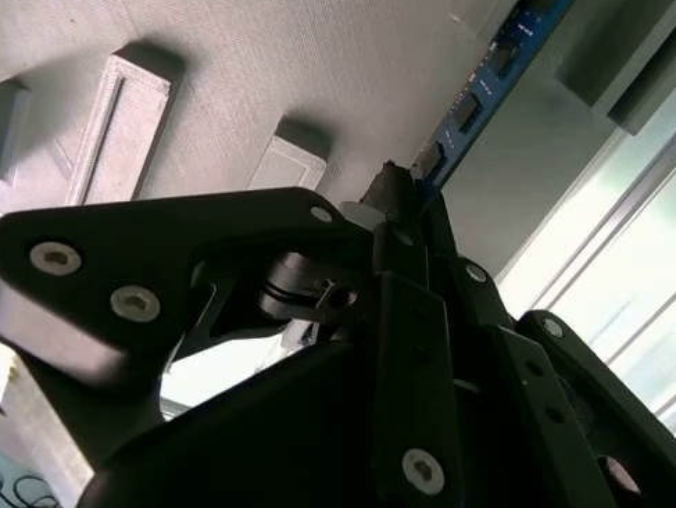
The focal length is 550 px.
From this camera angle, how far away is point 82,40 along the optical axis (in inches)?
6.05

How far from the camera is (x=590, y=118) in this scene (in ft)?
0.520

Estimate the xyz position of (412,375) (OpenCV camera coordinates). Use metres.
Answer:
(0.011, 0.018, 0.081)

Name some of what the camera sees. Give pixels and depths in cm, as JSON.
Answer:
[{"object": "ram", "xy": [505, 52], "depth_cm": 13.2}]

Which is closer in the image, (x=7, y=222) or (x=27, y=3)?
(x=7, y=222)

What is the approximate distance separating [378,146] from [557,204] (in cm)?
6.3

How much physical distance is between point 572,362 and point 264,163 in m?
0.098

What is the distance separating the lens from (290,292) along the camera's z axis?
0.371 ft

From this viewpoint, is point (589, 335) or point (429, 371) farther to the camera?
point (589, 335)

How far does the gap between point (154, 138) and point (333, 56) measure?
0.186 ft

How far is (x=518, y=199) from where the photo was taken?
6.84 inches

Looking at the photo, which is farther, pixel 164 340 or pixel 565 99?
pixel 565 99

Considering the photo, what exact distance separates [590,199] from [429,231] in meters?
0.072

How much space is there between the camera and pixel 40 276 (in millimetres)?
73

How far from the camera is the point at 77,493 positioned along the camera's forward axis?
66 millimetres

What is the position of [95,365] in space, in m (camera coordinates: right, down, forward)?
(-0.030, 0.014, 0.070)

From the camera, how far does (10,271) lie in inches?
2.82

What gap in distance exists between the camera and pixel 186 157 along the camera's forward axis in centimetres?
17.1
